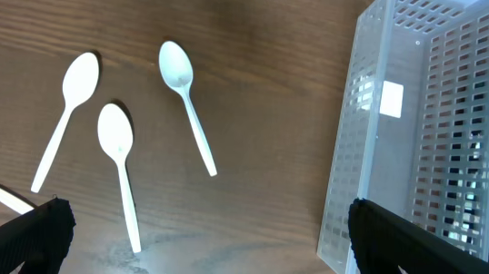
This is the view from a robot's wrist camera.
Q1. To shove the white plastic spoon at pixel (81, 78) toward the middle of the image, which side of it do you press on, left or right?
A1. left

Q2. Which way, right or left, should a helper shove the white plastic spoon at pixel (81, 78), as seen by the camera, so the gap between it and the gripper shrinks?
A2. right

